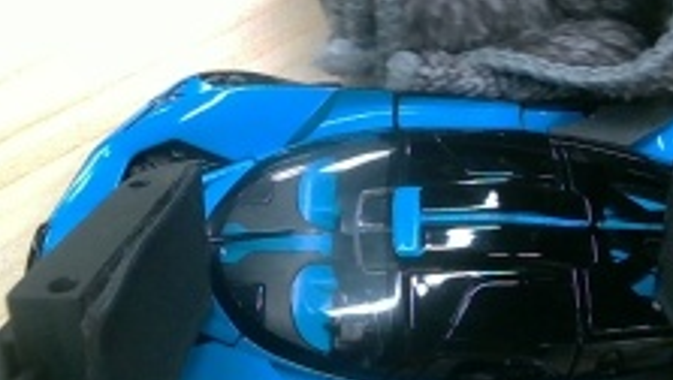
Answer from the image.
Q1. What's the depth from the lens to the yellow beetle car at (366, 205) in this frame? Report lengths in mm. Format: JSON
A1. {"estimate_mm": null}

